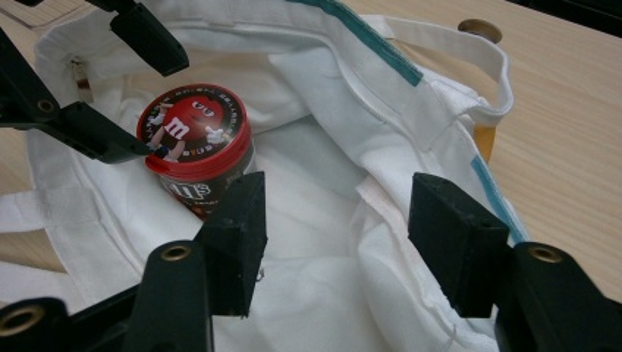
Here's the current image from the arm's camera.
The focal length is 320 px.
In camera coordinates, the tub located at x=194, y=135 has a depth of 181mm.
In camera coordinates, pixel x=600, y=37 has a depth of 368mm.
In camera coordinates, pixel x=448, y=170 has a depth of 160mm.
In camera coordinates, pixel x=613, y=132 has a depth of 291mm.
In camera coordinates, pixel x=91, y=123 has a depth of 136mm.
In camera coordinates, pixel x=277, y=91 has a depth of 276mm.
Measured from the camera, pixel x=40, y=320 is 53mm away.
